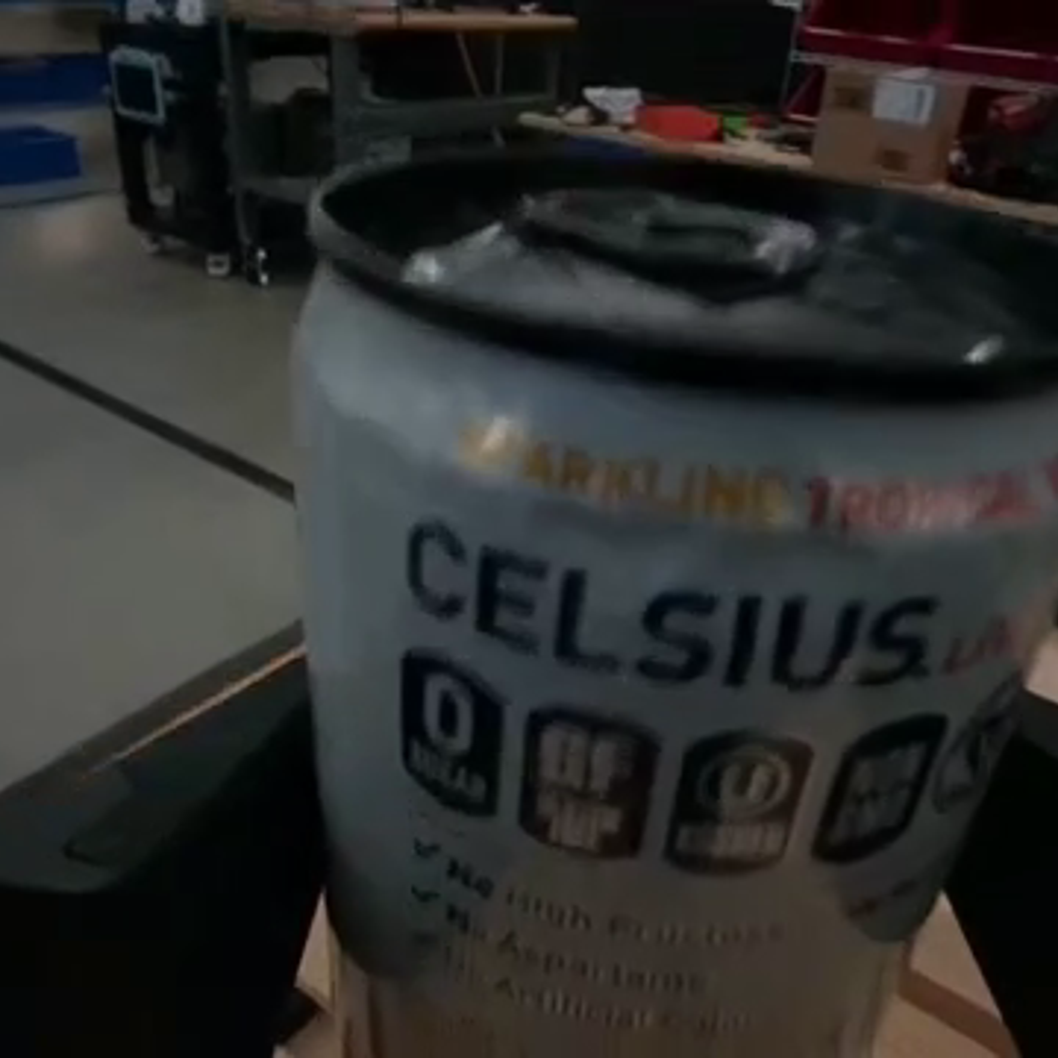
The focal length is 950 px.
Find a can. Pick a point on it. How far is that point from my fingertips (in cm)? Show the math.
Where the fingertips would meet: pixel (646, 704), depth ≈ 11.0 cm
Can: pixel (712, 427), depth ≈ 5.7 cm
Forward = object depth - fingertip depth = 5.7 - 11.0 = -5.3 cm
Right of the fingertips ≈ -0.1 cm
Down from the fingertips ≈ -2.6 cm
Distance = √(forward² + right² + down²) = √((-5.3)² + (-0.1)² + (-2.6)²) = 5.9 cm
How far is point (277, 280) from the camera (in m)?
3.839
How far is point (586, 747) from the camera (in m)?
0.066
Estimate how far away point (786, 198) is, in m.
0.093
